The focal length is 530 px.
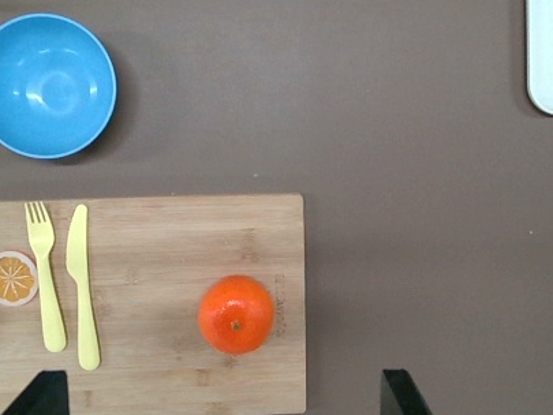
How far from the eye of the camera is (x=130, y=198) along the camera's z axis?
1.770ft

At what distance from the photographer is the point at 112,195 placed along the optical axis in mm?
549

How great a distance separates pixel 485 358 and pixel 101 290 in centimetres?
42.4

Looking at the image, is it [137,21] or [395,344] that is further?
[395,344]

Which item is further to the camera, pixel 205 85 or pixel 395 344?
pixel 395 344

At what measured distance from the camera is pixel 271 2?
0.535 metres

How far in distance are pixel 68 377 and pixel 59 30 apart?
35.5 cm

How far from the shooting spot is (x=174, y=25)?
1.742 ft

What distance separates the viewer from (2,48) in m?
0.482

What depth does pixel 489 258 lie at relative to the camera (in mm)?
586

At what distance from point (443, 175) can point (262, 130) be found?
199mm

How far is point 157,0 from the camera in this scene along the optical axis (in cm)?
52.7

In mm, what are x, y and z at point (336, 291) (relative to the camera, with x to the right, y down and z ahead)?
(64, 90, 578)

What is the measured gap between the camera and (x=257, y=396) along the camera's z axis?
57.4cm

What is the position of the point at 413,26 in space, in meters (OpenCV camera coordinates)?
(0.143, -0.190, 0.548)

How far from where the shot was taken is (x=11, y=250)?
1.752 feet

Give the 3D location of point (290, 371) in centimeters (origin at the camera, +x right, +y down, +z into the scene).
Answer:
(1.4, 17.5, 57.3)

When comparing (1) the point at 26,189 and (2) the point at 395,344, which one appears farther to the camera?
(2) the point at 395,344

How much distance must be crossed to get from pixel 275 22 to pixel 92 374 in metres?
0.416

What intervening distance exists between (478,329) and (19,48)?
56.0 centimetres

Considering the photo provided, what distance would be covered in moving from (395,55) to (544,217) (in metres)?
0.241
